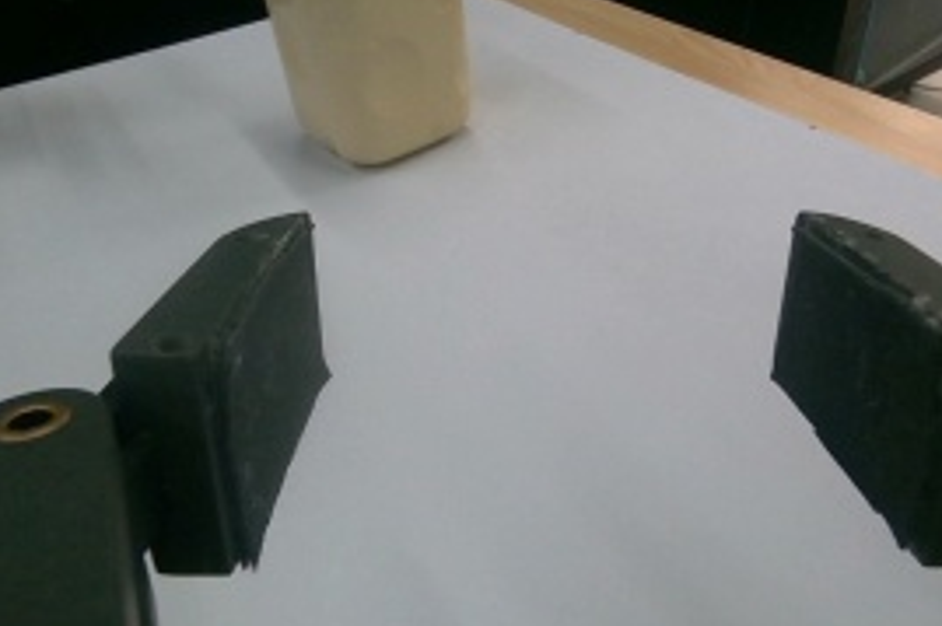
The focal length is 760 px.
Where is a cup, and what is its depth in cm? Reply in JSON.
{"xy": [365, 5], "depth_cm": 35.3}
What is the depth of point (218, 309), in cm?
7.9
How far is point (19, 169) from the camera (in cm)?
43.7
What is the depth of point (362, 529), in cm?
23.3
